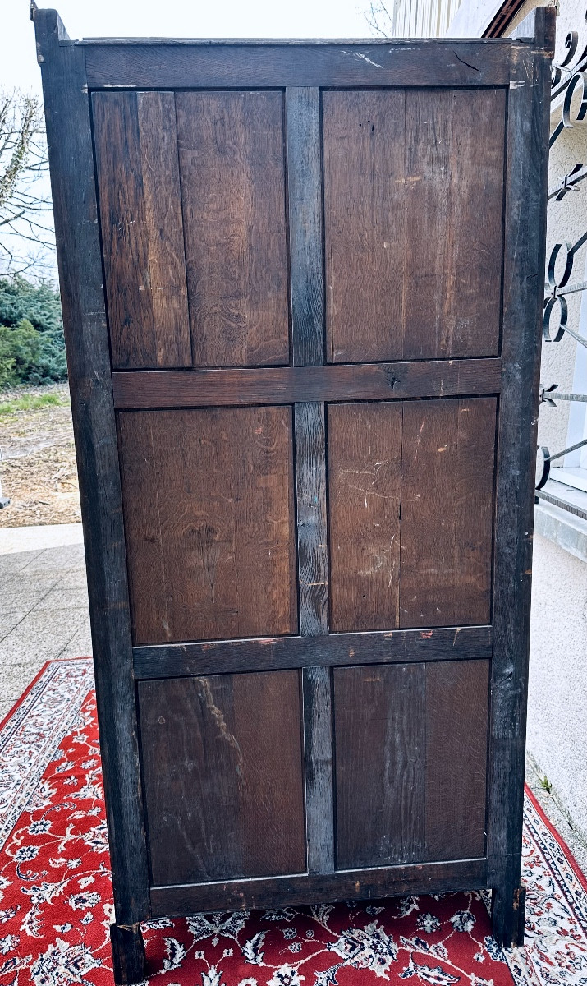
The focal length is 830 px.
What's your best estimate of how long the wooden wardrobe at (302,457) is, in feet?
5.6

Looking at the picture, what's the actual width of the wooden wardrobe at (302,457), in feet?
2.9

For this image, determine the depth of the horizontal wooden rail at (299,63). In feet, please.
5.0

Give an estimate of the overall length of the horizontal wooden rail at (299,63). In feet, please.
2.5

